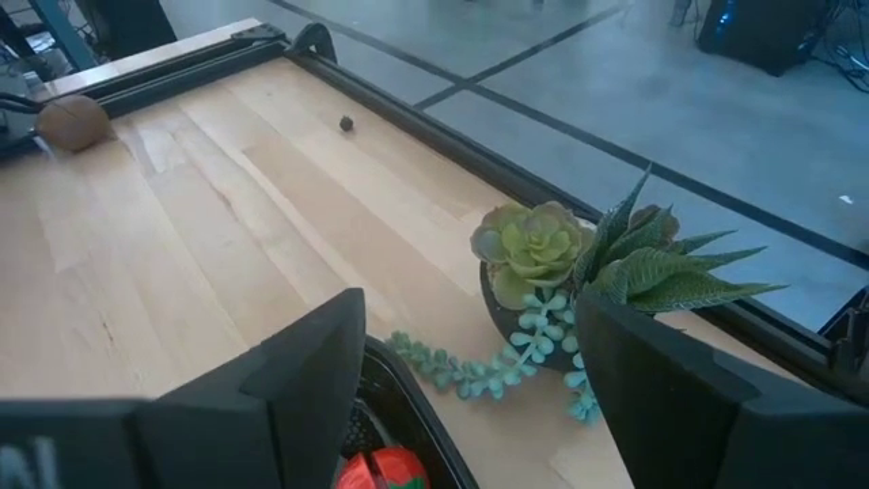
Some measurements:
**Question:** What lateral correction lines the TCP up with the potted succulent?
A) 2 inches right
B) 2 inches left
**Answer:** A

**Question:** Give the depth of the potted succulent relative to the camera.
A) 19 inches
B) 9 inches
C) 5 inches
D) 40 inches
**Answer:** B

